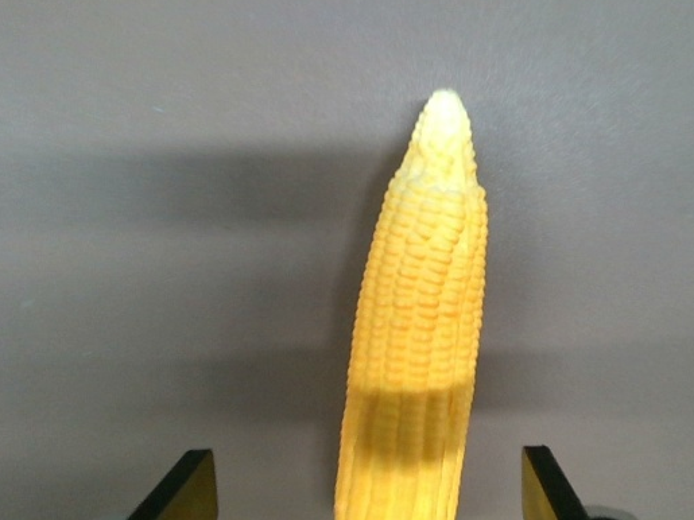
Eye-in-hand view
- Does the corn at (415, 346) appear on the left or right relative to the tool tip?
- Right.
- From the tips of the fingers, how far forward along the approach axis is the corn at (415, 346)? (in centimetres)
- 2.0 centimetres.
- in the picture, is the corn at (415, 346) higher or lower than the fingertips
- Higher.
